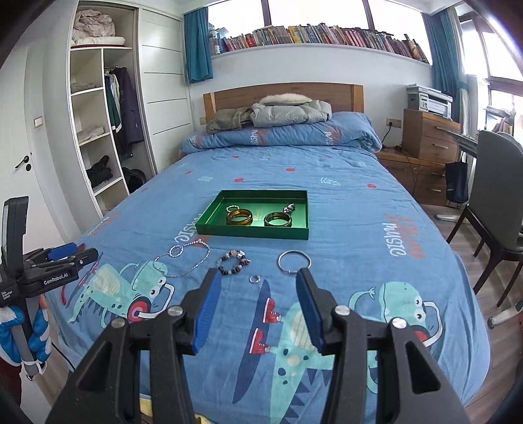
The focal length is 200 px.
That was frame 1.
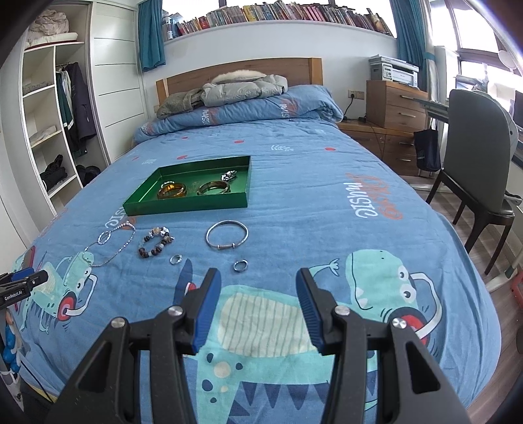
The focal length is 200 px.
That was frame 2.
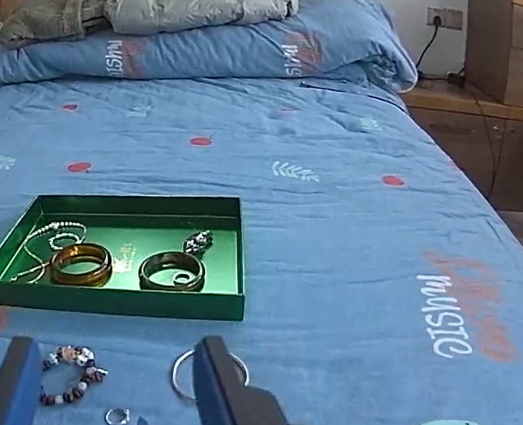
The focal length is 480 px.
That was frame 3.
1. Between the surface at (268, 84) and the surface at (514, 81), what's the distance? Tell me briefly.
98.2 cm or so.
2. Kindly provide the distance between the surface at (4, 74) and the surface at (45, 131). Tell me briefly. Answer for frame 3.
About 57.6 cm, straight-line.
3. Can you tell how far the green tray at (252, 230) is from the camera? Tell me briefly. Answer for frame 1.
I'd say 49.7 cm.
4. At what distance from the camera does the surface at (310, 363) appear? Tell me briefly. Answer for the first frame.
I'd estimate 24.0 cm.
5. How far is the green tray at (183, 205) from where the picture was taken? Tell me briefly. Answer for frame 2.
Close to 39.3 cm.
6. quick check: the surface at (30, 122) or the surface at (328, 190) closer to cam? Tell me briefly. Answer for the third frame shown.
The surface at (328, 190) is closer to the camera.
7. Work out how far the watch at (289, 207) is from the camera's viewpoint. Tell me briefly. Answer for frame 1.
That's 59.1 cm.
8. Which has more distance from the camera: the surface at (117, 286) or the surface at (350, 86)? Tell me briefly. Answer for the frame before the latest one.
The surface at (350, 86), I'd say.
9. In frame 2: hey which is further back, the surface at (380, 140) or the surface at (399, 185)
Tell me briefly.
That's the surface at (380, 140).
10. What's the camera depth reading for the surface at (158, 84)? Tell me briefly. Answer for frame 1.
134.6 cm from the camera.
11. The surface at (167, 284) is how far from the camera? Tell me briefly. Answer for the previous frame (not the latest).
The depth is 25.5 cm.
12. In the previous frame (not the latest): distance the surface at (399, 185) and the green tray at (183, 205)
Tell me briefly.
Just about 53.7 cm.
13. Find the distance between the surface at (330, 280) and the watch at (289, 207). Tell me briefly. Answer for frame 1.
They're about 27.7 cm apart.
